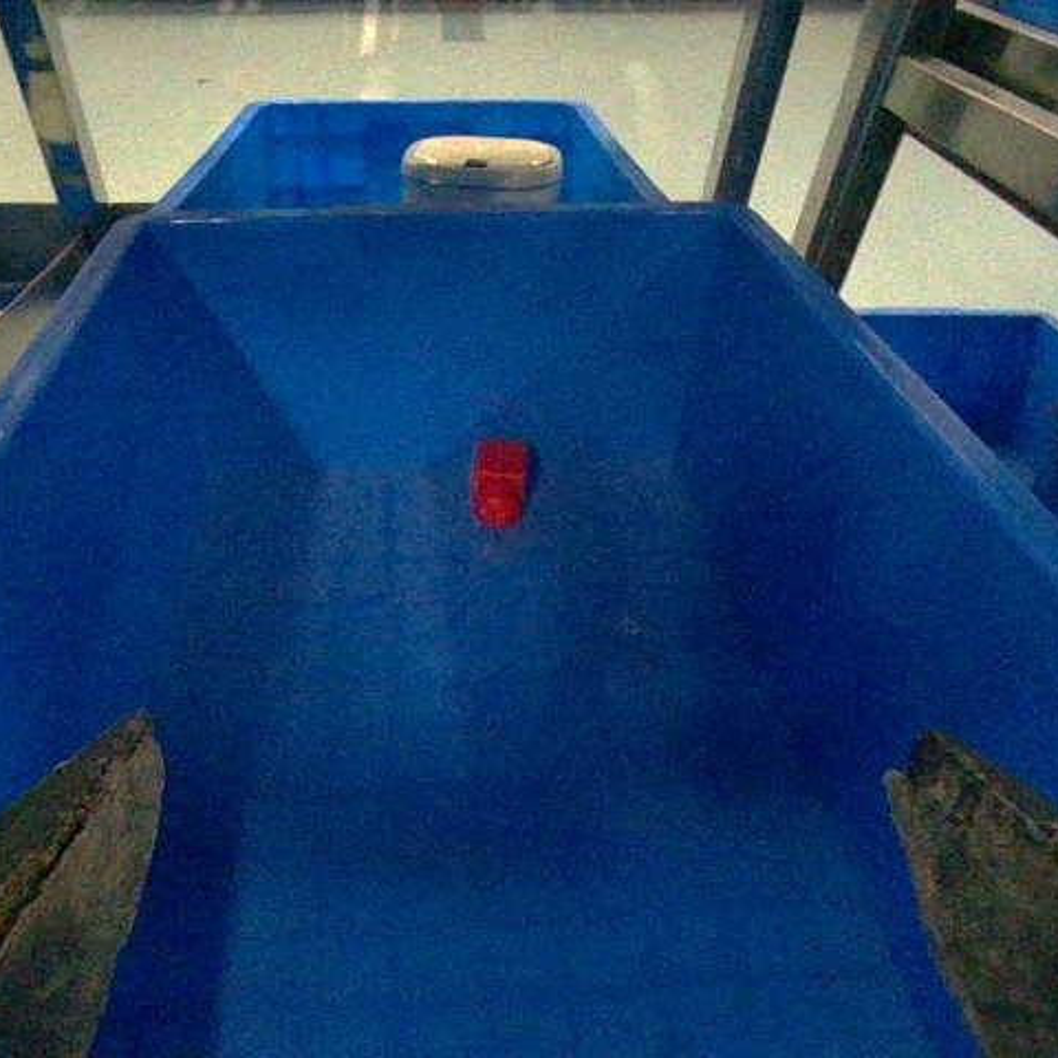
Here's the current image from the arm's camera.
**Question:** how wide the red block is? Answer in cm.
**Answer:** Probably around 3.5 cm.

**Question:** Please report the distance between the lens and the red block. Answer in cm.
**Answer:** Approximately 53.9 cm.

